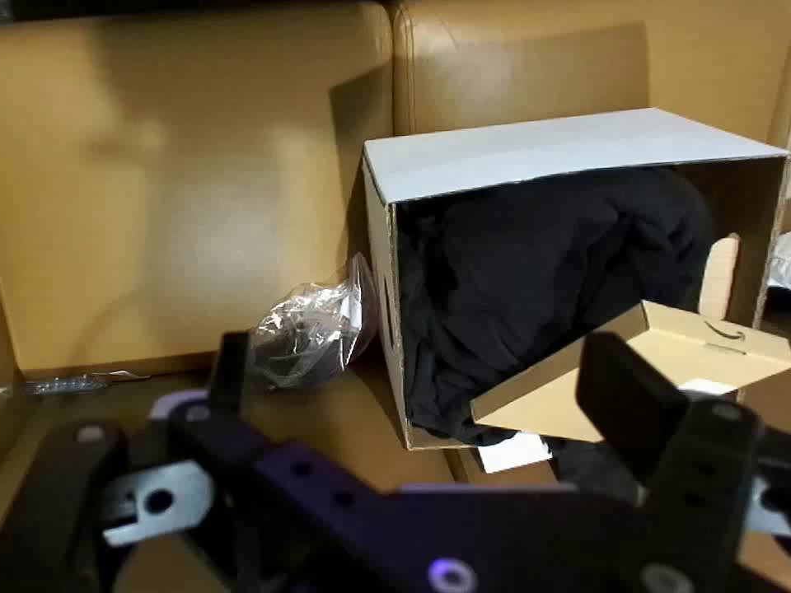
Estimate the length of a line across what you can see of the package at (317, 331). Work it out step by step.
Physical size: about 13.8 cm
Endpoints: (294, 288), (339, 371)
Apparent size = sqrt((339 - 294)^2 + (371 - 288)^2) = 94 px
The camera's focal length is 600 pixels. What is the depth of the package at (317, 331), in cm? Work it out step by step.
Distance = focal length * physical size / apparent size = 600 * 13.8 / 94 = 88.1 cm
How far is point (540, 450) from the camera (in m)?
0.705
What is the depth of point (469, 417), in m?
0.660
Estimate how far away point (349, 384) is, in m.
0.868
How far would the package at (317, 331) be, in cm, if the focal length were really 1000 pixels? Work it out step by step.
Distance = focal length * physical size / apparent size = 1000 * 13.8 / 94 = 146.8 cm
